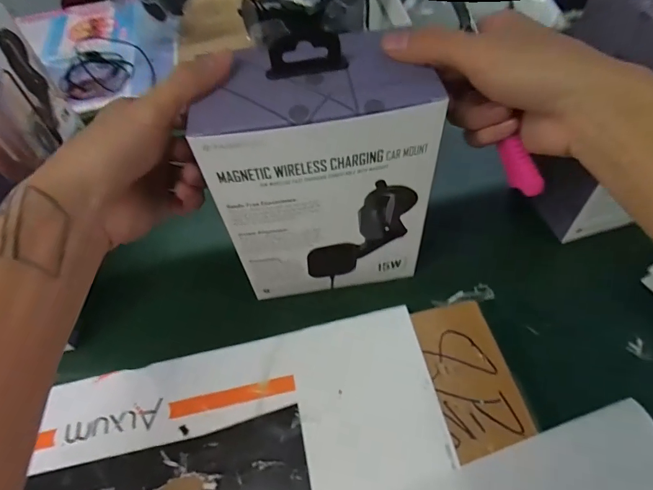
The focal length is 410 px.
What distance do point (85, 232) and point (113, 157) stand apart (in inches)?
1.70

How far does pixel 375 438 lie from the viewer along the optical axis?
30.0cm

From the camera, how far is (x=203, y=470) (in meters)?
0.30

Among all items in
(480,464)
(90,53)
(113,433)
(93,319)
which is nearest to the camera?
(480,464)

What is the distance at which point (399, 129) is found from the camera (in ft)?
0.80

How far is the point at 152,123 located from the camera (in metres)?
0.23

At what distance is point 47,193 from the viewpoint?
208mm

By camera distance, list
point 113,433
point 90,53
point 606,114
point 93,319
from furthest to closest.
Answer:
point 90,53
point 93,319
point 113,433
point 606,114

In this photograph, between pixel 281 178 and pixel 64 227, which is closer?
pixel 64 227

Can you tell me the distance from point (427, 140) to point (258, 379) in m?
0.23

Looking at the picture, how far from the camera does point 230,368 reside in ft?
1.12

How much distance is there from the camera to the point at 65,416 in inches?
12.74

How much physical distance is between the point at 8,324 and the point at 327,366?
21.5 cm

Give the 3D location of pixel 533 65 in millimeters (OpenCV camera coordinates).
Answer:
(110, -95, 218)

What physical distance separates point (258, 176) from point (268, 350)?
158 mm

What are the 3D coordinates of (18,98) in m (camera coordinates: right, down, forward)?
(-0.268, -0.128, 0.358)

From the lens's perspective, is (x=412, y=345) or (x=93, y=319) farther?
(x=93, y=319)

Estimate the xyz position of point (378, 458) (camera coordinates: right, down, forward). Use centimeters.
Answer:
(3.7, 15.2, 29.3)

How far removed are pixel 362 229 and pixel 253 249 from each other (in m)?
0.09

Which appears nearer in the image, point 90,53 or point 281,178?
point 281,178

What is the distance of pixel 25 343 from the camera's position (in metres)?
0.19

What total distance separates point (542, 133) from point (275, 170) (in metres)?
0.17

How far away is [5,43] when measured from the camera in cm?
35.7
